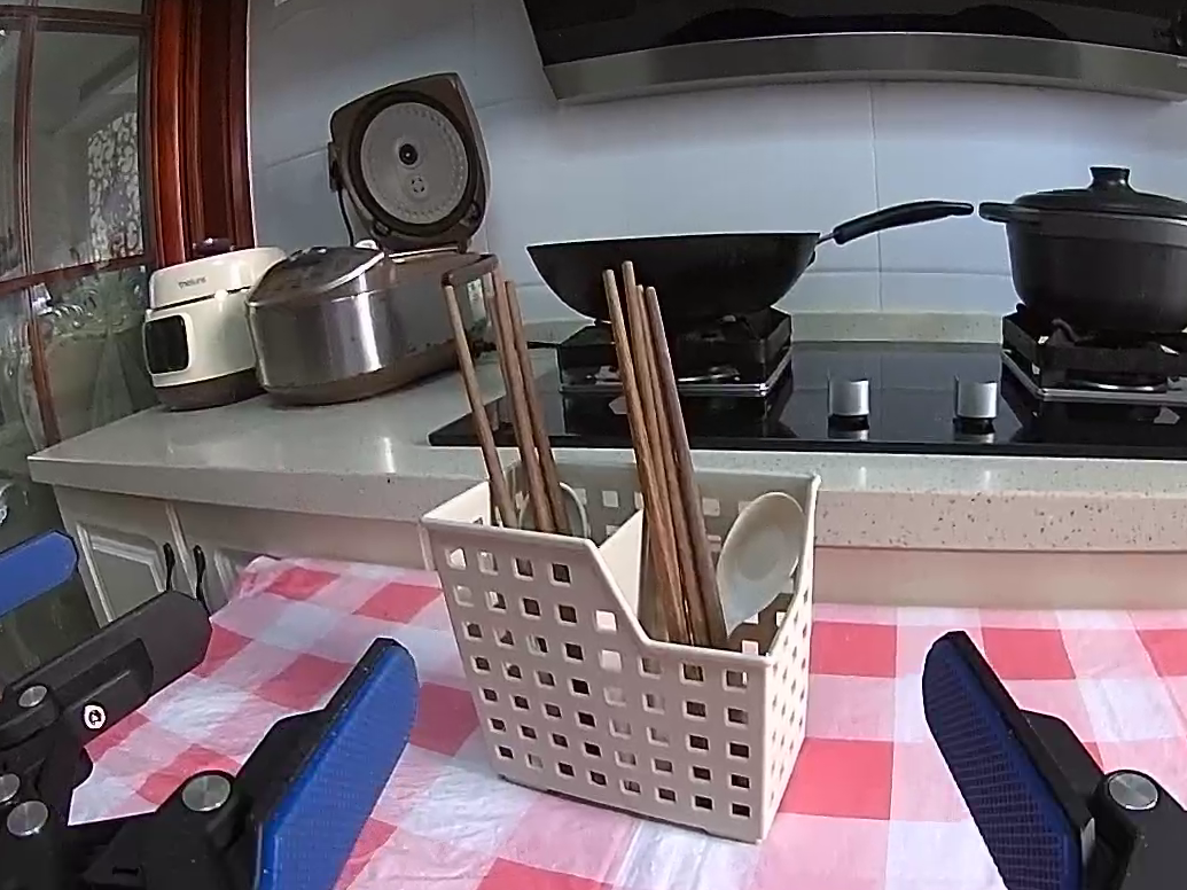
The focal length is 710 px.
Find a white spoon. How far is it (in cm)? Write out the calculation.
Position in the image: (759, 553)
Opposite edges: (727, 632), (785, 495)
Size in the image = √((785 - 727)² + (632 - 495)²) = 149 px
True size ≈ 6.7 cm
Depth = focal length × true size / size in the image = 710 × 6.7 / 149 = 31.9 cm
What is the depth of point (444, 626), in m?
0.484
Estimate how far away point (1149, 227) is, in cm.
49.6
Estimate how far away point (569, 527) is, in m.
0.334
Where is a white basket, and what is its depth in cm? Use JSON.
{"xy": [587, 708], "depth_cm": 28.7}
